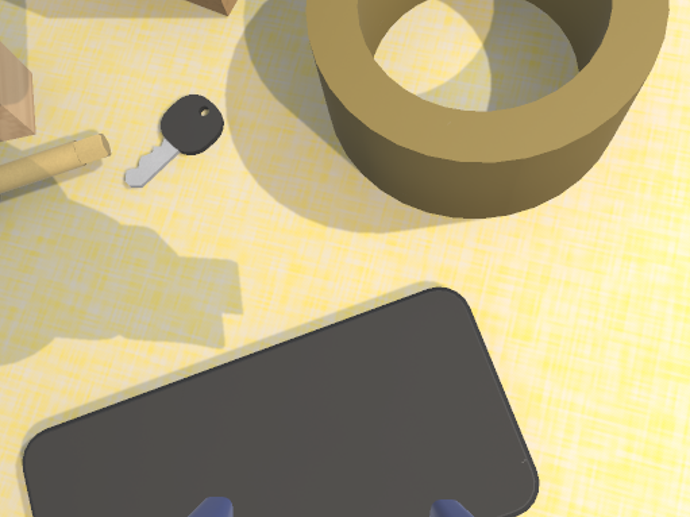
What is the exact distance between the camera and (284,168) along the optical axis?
10.42 inches

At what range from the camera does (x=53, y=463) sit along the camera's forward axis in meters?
0.235

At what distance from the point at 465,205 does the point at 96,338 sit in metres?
0.137

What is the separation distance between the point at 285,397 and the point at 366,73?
4.13 inches

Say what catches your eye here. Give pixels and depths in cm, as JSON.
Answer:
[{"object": "key", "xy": [180, 137], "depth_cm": 27.0}, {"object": "phone", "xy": [289, 456], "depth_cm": 22.7}]

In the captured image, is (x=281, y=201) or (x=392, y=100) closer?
(x=392, y=100)

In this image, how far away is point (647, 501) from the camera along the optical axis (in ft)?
0.722

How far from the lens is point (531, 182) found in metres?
0.225

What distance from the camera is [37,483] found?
234 mm

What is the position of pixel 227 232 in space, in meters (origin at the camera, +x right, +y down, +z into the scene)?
(-0.042, -0.009, 0.260)

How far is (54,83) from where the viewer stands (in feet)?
0.937

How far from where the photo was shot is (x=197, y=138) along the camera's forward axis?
0.882 ft

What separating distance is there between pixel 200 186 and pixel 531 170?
0.394ft

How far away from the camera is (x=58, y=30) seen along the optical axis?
0.292m

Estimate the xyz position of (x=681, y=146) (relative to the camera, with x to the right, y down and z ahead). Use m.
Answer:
(0.116, -0.039, 0.251)
